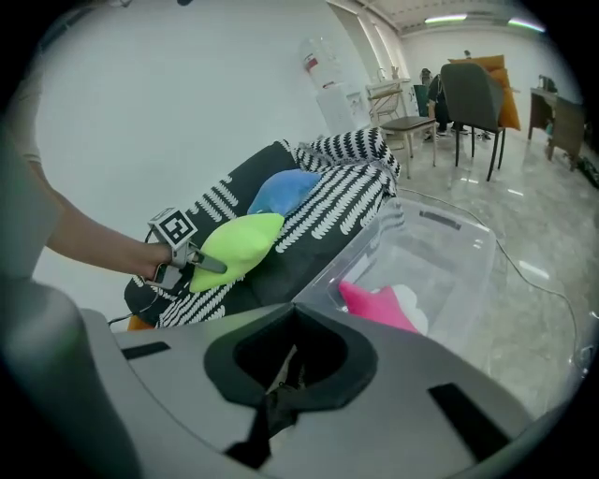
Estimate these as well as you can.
<question>I need to know which of point (198, 321) and point (343, 109) is farther from the camera. Return JSON.</question>
<answer>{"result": "point (343, 109)"}</answer>
<question>I need to know which of point (204, 274) and point (206, 156) is farther from the camera. Return JSON.</question>
<answer>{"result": "point (206, 156)"}</answer>
<question>From this vantage point, how far off is point (188, 123)? I need it in centimeters. Return JSON.</question>
<answer>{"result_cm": 57.6}</answer>
<question>Could you estimate how far point (313, 158) is from the camera? I need it in centimeters. Return JSON.</question>
<answer>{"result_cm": 83.6}</answer>
